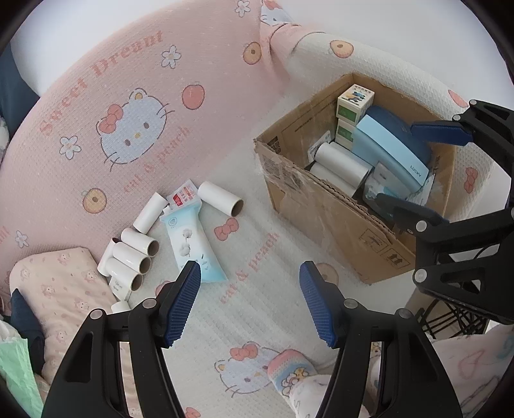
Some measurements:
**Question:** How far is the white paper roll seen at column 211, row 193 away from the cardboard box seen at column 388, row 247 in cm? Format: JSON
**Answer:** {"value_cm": 36.0}

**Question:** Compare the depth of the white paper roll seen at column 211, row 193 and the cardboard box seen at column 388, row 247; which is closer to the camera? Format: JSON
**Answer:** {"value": "cardboard box"}

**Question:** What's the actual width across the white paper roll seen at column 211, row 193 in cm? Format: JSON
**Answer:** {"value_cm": 4.4}

